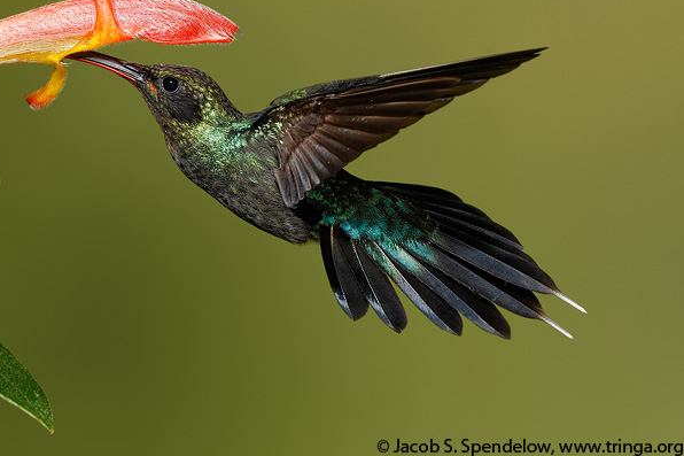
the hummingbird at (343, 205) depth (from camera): 32.3 cm
